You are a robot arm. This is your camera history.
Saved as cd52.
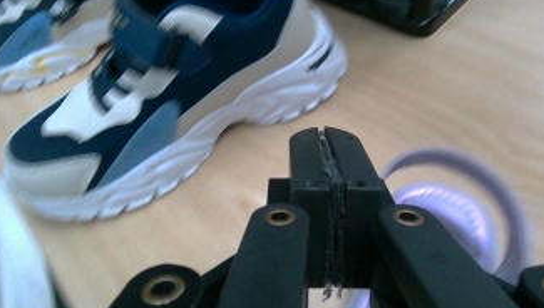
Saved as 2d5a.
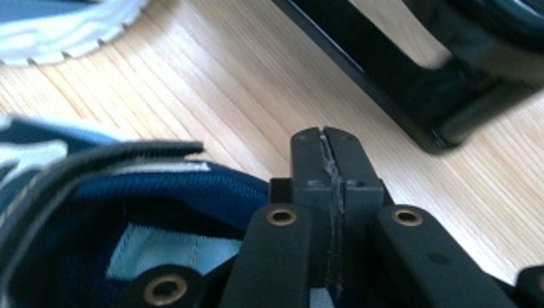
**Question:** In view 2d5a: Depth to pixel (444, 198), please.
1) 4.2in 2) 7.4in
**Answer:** 2

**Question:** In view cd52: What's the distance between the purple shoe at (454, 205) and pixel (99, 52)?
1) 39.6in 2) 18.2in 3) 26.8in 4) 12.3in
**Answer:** 4

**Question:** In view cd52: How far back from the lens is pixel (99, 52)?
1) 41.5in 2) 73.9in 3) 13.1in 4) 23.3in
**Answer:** 3

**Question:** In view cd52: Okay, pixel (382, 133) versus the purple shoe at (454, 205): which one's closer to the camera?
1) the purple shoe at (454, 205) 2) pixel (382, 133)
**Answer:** 1

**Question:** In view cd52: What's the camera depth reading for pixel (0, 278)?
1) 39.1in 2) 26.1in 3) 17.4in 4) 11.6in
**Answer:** 4

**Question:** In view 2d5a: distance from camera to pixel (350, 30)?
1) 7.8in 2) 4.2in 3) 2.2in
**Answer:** 1

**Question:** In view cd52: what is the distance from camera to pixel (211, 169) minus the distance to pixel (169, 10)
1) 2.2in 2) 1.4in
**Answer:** 1

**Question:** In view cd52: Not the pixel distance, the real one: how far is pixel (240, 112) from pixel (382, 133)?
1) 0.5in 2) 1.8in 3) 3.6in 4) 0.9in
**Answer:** 3

